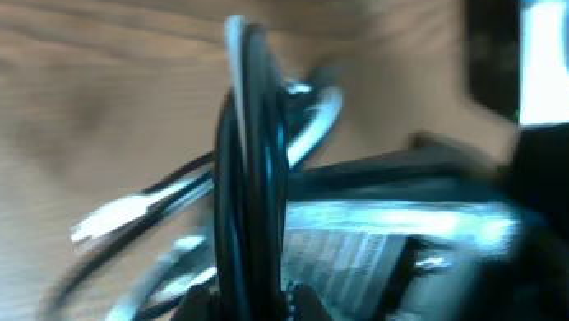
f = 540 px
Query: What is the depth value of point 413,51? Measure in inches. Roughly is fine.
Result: Close to 22 inches.
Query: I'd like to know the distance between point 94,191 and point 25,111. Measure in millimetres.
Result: The distance is about 65 millimetres.
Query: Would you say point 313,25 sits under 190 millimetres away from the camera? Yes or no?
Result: no
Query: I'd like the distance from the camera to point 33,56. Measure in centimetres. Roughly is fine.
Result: Around 29 centimetres.
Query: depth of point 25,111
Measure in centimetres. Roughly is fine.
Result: 29 centimetres or so.
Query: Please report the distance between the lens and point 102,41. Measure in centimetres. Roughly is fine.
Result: 31 centimetres from the camera.
